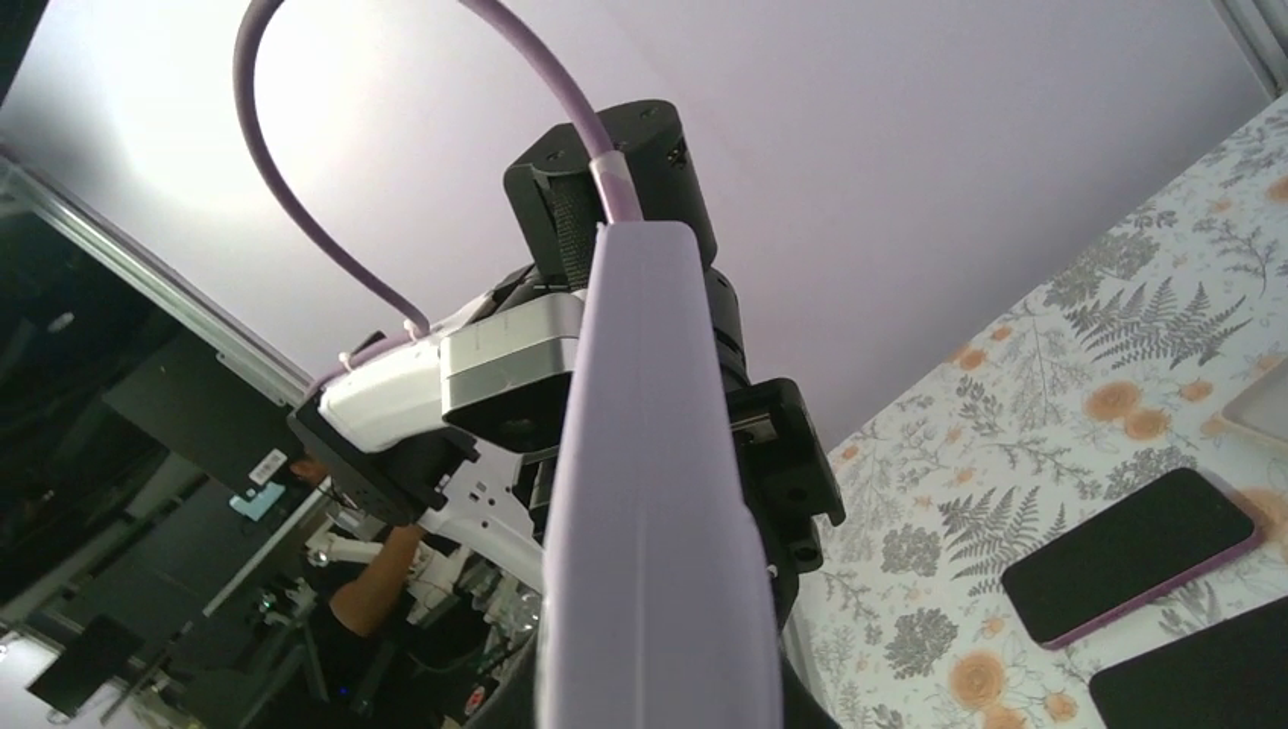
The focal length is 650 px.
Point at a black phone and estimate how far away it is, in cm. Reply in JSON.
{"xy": [1173, 530], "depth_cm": 41.3}
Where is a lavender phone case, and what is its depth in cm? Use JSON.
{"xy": [1223, 558], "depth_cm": 38.5}
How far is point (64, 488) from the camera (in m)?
3.400
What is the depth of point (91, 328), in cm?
354.6
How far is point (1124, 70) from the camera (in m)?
0.663
